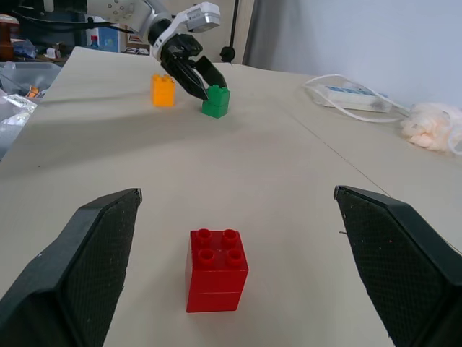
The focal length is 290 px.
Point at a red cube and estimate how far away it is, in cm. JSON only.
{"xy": [217, 269], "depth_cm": 15.6}
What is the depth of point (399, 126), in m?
0.573
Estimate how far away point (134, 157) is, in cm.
30.5
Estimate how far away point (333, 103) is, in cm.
56.6
